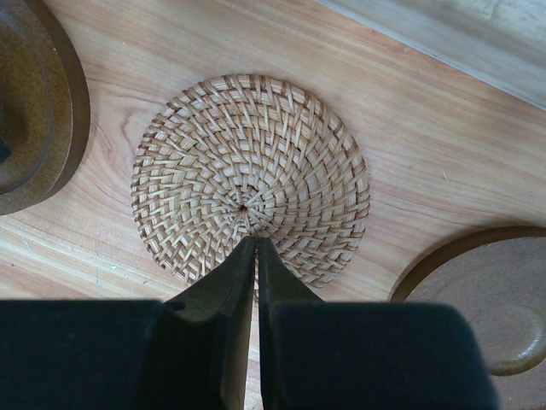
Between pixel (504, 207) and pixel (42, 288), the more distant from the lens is pixel (42, 288).
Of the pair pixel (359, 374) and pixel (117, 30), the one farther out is pixel (117, 30).
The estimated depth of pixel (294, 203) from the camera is 6 inches.
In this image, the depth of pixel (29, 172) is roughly 6 inches.
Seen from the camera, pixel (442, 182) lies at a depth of 6 inches.
